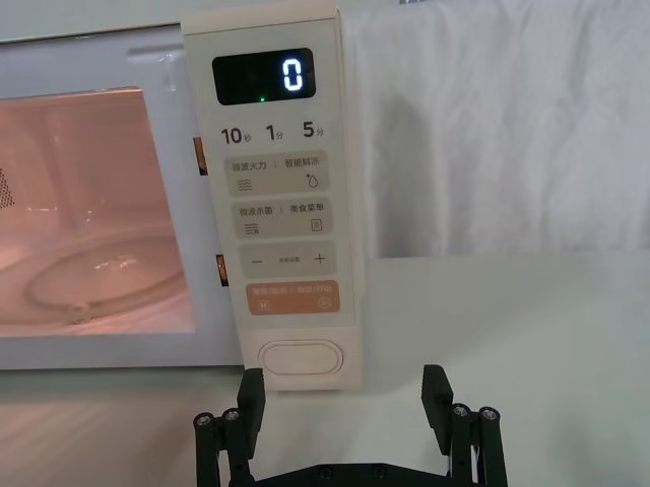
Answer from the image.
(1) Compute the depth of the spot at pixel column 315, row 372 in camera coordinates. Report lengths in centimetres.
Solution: 27.6 centimetres
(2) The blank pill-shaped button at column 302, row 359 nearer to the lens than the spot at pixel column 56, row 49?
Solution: No
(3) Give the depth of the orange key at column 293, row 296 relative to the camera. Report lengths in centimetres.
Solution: 25.3 centimetres
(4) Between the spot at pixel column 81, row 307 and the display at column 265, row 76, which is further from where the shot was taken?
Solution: The spot at pixel column 81, row 307
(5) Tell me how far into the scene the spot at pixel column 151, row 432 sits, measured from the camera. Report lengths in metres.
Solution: 0.272 metres
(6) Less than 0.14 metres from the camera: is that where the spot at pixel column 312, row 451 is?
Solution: No
